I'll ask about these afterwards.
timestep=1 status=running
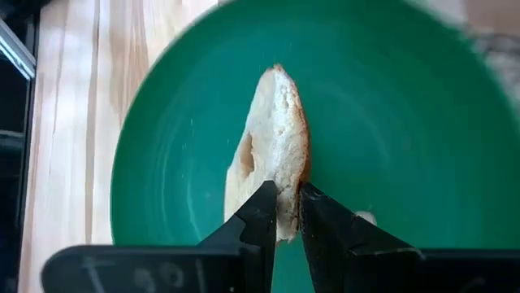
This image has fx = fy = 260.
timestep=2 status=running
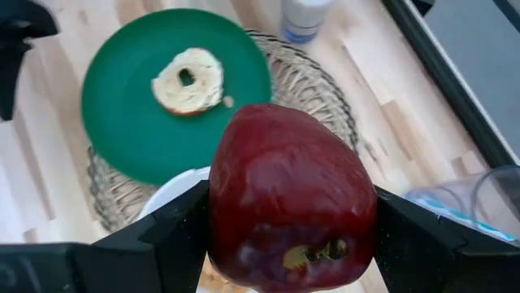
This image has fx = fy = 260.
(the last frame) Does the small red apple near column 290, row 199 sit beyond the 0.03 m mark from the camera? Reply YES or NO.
YES.

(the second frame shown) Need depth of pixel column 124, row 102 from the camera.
0.374 m.

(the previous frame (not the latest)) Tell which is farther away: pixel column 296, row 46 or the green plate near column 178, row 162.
The green plate near column 178, row 162.

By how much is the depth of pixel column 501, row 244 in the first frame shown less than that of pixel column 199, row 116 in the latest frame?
0.266 m.

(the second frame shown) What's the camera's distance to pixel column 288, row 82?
0.397 m.

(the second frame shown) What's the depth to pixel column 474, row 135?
0.384 m.

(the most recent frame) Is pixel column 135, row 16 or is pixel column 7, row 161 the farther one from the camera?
Pixel column 135, row 16.

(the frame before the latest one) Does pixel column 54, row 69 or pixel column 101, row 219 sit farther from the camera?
Pixel column 54, row 69.

